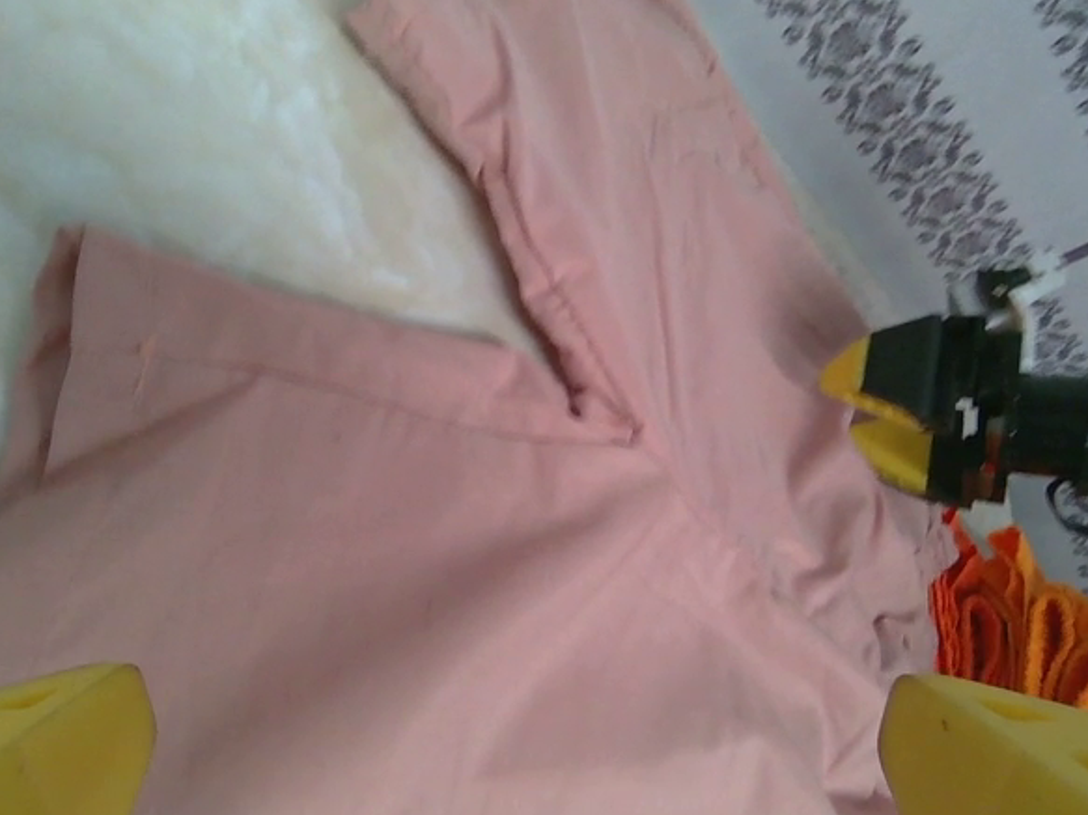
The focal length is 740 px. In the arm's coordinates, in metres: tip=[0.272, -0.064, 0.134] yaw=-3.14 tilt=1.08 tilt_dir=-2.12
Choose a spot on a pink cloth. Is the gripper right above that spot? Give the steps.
Pink cloth: at (467, 610)
Going straight down, the gripper lands at: (155, 716)
Gap right in the image ≈ 0.095 m
Gap up in the image ≈ 0.037 m
Image right, in the arm's axes = (cos(yaw), sin(yaw)) = (cos(-3.14), sin(-3.14)) = (-1.000, -0.002)
Image up, in the arm's axes = (-sin(yaw), cos(yaw)) = (0.002, -1.000)
Move = gap right * image right + gap up * image up = 0.095 * (-1.000, -0.002) + 0.037 * (0.002, -1.000) = (-0.095, -0.037) m
Goal = tip + move = (0.272, -0.064) + (-0.095, -0.037) = (0.177, -0.101) m
Distance to move = sqrt((-0.095)^2 + (-0.037)^2) = 0.102 m
Lined up (within 0.02 m)? 0.102 >= 0.02, so no
